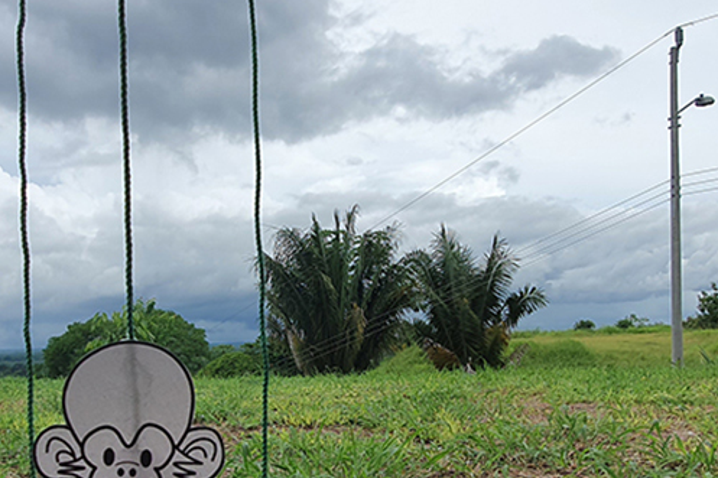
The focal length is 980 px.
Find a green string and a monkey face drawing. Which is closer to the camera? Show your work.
Green string: at (263, 309), depth: about 35.1 cm
Monkey face drawing: at (129, 428), depth: about 31.8 cm
Compare the depths: 31.8 < 35.1
Closer to the camera: monkey face drawing
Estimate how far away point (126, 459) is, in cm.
31.9
